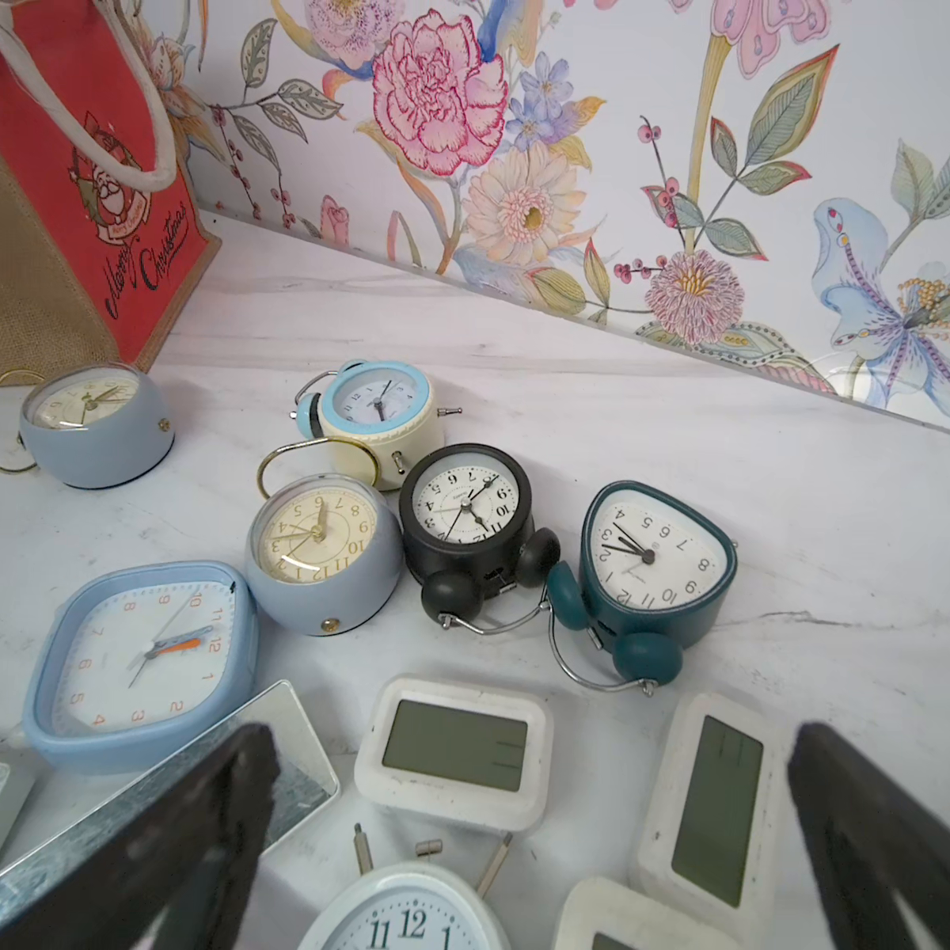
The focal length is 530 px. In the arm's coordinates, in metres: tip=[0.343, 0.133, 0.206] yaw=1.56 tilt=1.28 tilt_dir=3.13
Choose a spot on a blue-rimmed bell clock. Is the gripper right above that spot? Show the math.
Blue-rimmed bell clock: pixel (377, 403)
Where the gripper would land: (523, 932)
Offset right in the image ≈ -0.109 m
Offset up in the image ≈ 0.262 m
Image right, in the arm's axes = (cos(yaw), sin(yaw)) = (cos(1.56), sin(1.56)) = (0.011, 1.000)
Image up, in the arm's axes = (-sin(yaw), cos(yaw)) = (-1.000, 0.011)
Move = offset right · image right + offset up · image up = -0.109 · (0.011, 1.000) + 0.262 · (-1.000, 0.011) = (-0.263, -0.106) m
Target = tip + move = (0.343, 0.133) + (-0.263, -0.106) = (0.080, 0.027) m
Distance to move = √((-0.263)² + (-0.106)²) = 0.284 m
Lined up (within 0.02 m)? 0.284 ≥ 0.02, so no
